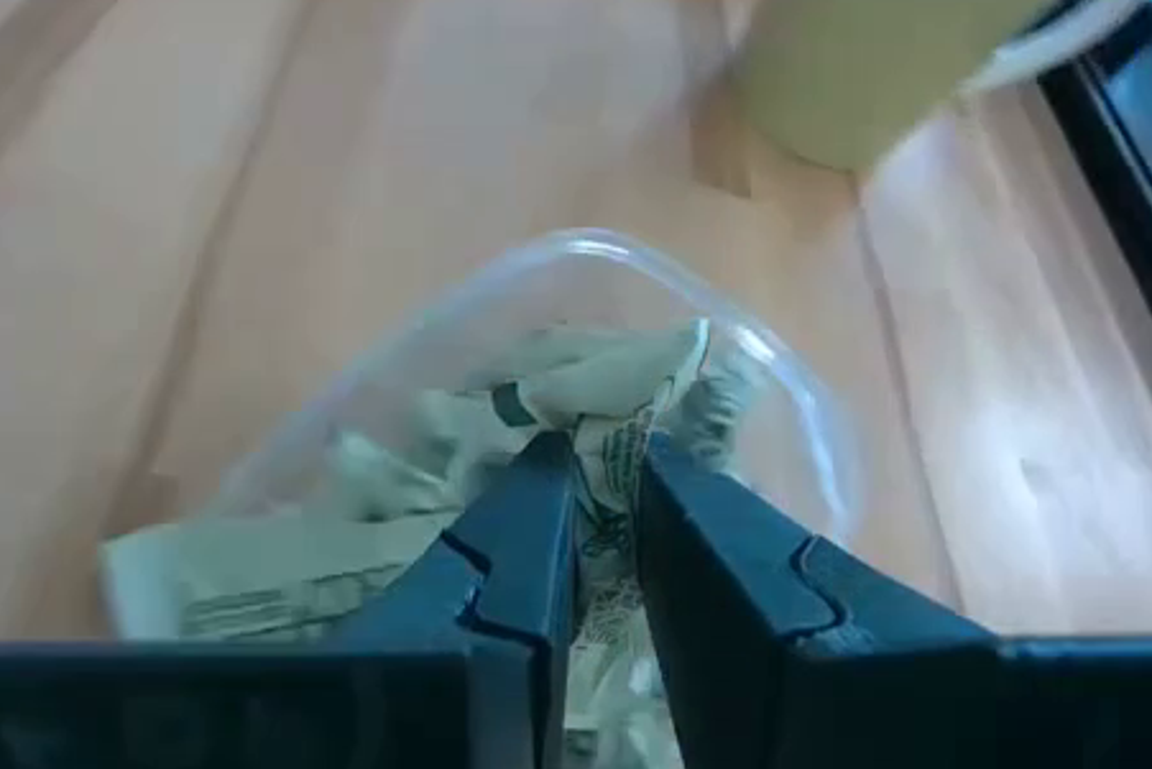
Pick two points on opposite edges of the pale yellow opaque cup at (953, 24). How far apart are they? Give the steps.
Physical span ≈ 13.3 cm
Edge pixels: (752, 24), (1117, 24)
Span in the image = 1117 - 752 = 365 px
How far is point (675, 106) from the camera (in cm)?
31.7
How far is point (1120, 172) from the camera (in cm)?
37.1
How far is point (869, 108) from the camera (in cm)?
30.2
